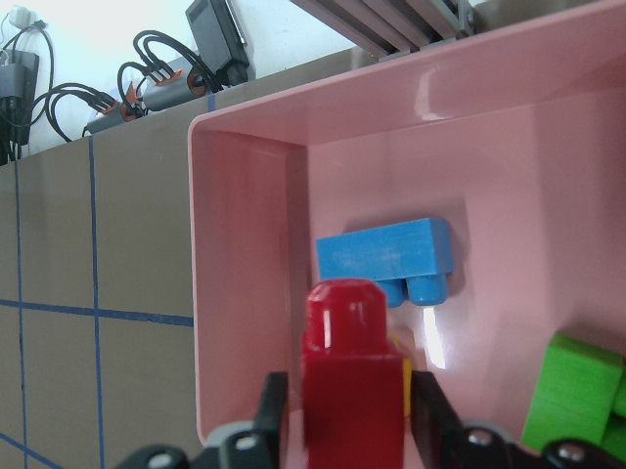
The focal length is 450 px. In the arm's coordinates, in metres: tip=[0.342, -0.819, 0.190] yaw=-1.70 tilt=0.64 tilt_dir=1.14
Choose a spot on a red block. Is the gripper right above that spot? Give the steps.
Red block: at (348, 361)
Going straight down, the gripper lands at: (348, 398)
Offset right in the image ~ 0.013 m
Offset up in the image ~ 0.018 m
Image right, in the arm's axes = (cos(yaw), sin(yaw)) = (cos(-1.70), sin(-1.70)) = (-0.129, -0.992)
Image up, in the arm's axes = (-sin(yaw), cos(yaw)) = (0.992, -0.129)
Move = offset right * image right + offset up * image up = 0.013 * (-0.129, -0.992) + 0.018 * (0.992, -0.129) = (0.016, -0.015) m
Goal = tip + move = (0.342, -0.819) + (0.016, -0.015) = (0.358, -0.834) m
Distance to move = sqrt(0.016**2 + (-0.015)**2) = 0.022 m
Lined up (within 0.02 m)? 0.022 >= 0.02, so no
